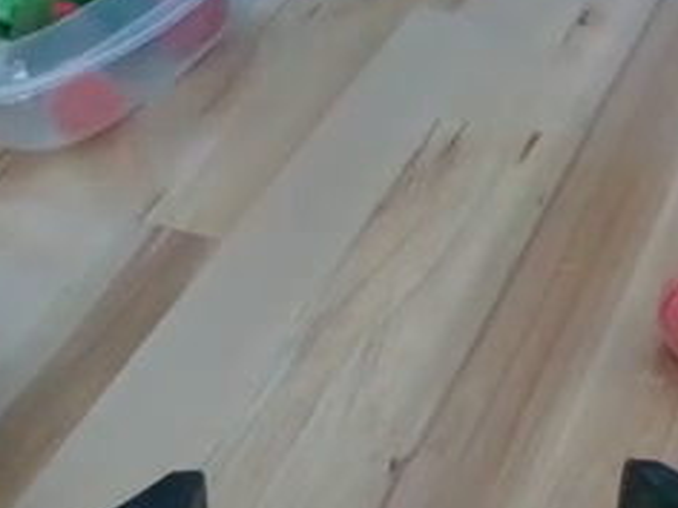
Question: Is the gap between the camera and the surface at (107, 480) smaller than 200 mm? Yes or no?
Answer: no

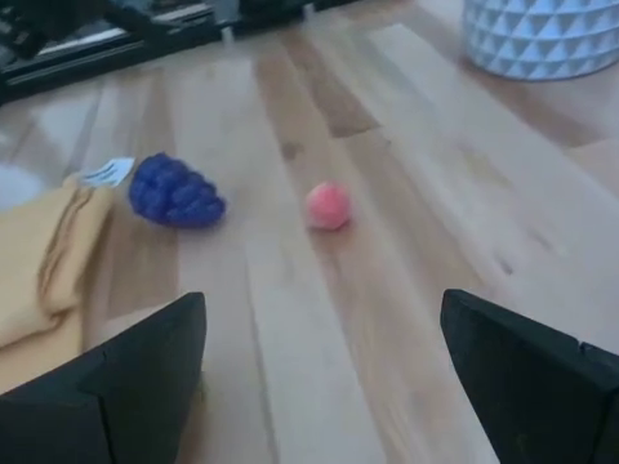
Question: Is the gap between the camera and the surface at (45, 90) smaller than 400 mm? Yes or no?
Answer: no

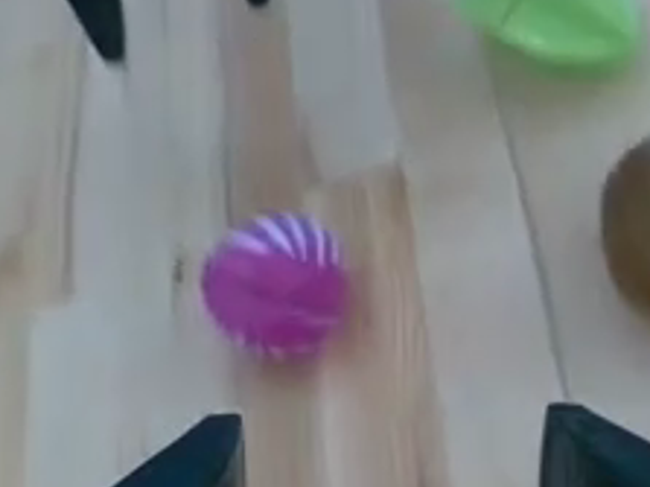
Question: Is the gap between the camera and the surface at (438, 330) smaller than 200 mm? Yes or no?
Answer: no

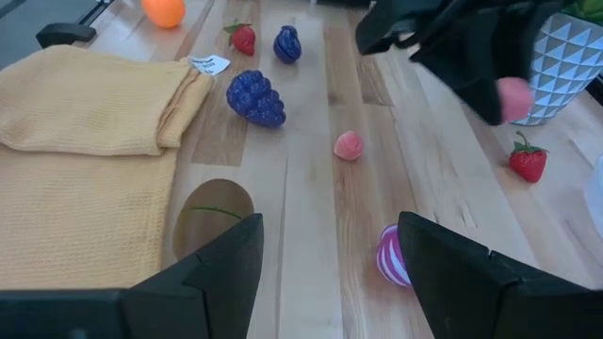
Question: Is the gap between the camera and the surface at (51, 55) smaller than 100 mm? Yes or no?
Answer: no

